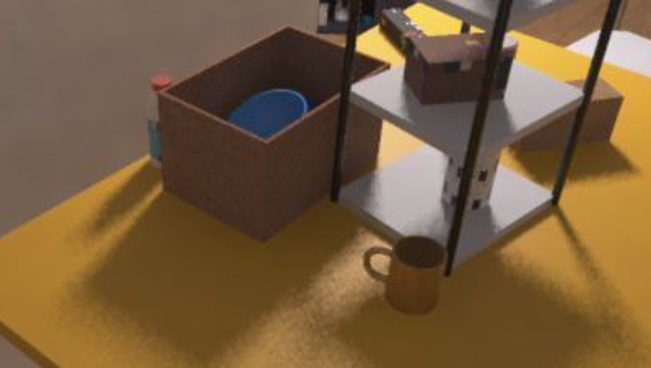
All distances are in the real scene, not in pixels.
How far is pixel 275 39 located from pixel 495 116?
0.405m

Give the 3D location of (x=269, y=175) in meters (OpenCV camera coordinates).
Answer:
(-0.076, -0.012, 1.146)

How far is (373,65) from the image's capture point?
133.0 cm

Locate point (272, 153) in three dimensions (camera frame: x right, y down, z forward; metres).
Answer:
(-0.071, -0.040, 1.132)

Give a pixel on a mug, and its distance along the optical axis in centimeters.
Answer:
(410, 282), 108.2 centimeters

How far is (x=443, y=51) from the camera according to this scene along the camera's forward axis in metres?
1.164

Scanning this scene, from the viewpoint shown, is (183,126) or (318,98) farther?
(318,98)

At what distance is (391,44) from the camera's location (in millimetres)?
1752

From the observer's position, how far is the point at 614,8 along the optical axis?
1.152 metres

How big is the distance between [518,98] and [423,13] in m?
0.726

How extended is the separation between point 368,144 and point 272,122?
0.511 feet

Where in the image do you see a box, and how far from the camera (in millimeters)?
(453,67), 1146 millimeters

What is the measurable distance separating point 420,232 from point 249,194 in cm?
25.3

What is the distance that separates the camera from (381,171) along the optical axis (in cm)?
134.9

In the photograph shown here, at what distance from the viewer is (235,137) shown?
44.92 inches

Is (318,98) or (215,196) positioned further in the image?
(318,98)

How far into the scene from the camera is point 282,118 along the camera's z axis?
4.426 ft

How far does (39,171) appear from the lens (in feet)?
5.183
